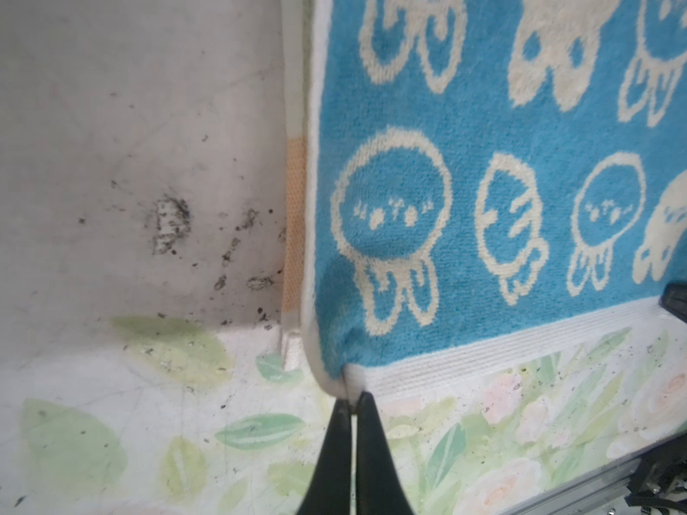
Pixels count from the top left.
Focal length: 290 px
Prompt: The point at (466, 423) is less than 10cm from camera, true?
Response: No.

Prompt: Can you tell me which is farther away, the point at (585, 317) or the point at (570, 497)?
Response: point at (570, 497)

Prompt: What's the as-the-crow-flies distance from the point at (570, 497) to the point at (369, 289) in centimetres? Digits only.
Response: 33.8

